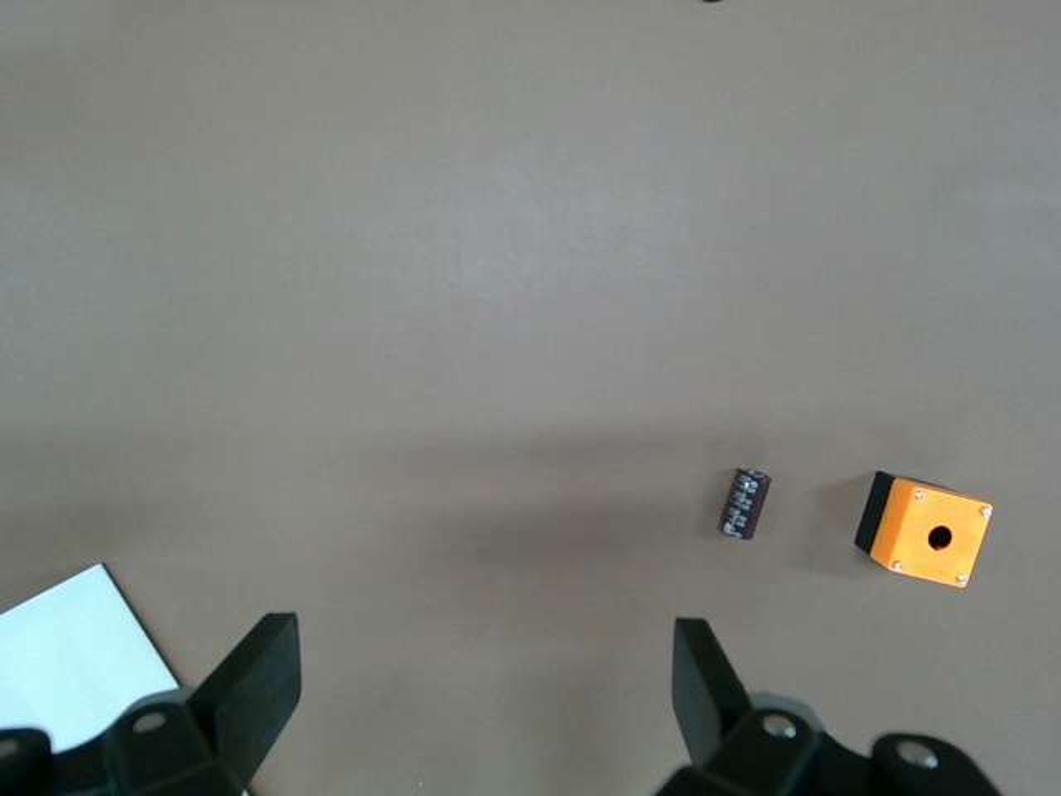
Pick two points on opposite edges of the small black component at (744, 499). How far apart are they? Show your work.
Actual size ≈ 6.6 cm
Endpoints: (732, 537), (755, 470)
Apparent size = sqrt((755 - 732)^2 + (537 - 470)^2) = 71 px
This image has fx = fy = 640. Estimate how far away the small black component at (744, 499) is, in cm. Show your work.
Depth = focal length * actual size / apparent size = 640 * 6.6 / 71 = 59.5 cm
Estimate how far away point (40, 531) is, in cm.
62.5
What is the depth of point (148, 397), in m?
0.607
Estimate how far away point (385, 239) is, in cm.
58.5
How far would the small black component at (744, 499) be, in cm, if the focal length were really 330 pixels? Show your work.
Depth = focal length * actual size / apparent size = 330 * 6.6 / 71 = 30.7 cm
